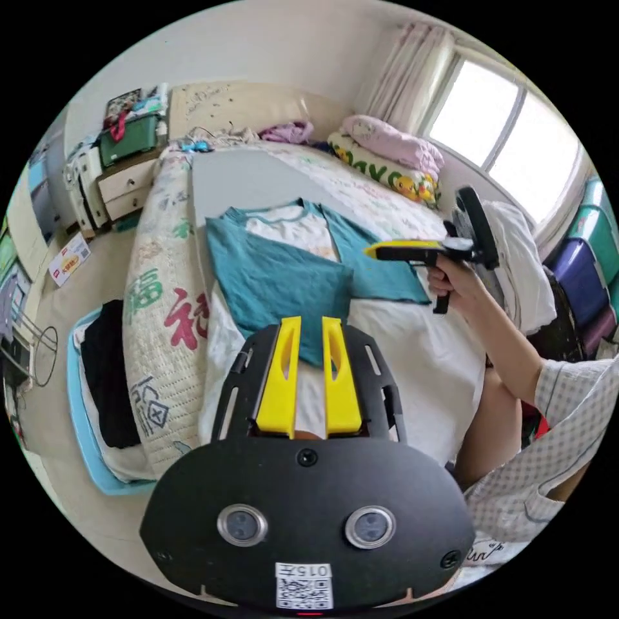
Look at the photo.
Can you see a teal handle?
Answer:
no
